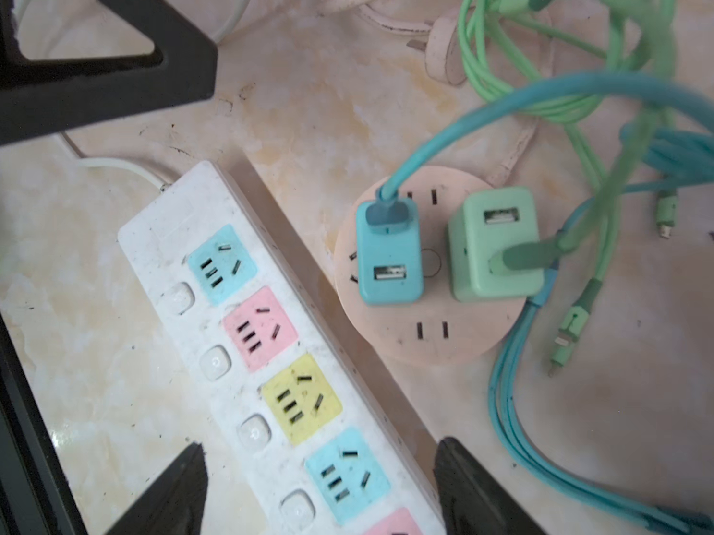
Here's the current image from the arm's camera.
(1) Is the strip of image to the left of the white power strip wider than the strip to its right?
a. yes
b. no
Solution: b
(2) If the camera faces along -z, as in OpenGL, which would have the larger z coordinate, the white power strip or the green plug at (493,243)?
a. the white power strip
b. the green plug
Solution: b
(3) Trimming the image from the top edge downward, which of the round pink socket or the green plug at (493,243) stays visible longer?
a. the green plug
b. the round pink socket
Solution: b
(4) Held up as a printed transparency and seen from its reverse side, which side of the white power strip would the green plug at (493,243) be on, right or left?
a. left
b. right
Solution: a
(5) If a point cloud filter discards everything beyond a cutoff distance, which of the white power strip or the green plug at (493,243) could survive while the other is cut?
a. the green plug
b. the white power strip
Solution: a
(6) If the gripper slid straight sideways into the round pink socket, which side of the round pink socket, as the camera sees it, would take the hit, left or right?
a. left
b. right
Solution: a
